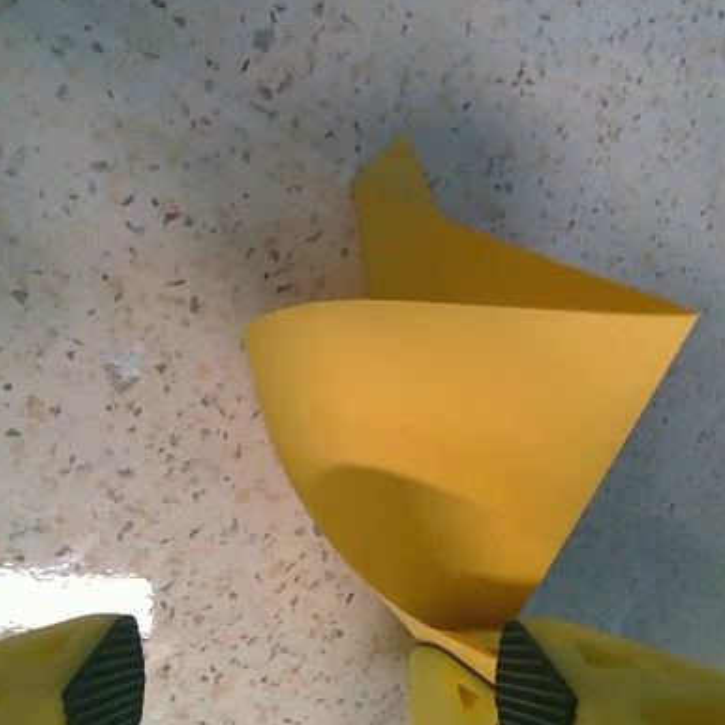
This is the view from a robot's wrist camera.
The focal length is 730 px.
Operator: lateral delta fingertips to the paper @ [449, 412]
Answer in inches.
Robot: 1.0 in right
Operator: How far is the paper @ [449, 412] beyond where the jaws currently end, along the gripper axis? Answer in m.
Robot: approximately 0.060 m
